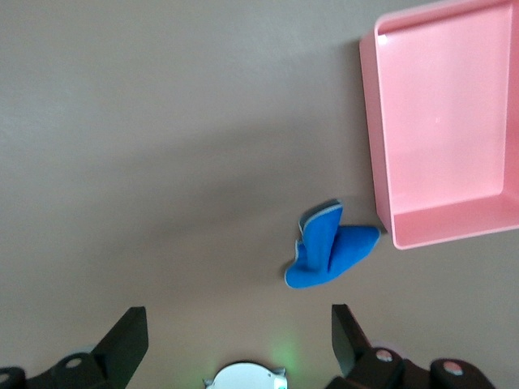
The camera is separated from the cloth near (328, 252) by 50.5 centimeters.
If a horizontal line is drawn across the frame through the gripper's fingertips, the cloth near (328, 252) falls above it.
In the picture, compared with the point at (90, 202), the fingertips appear lower.
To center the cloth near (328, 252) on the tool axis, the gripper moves 12.2 centimeters to the right and 7.1 centimeters down.
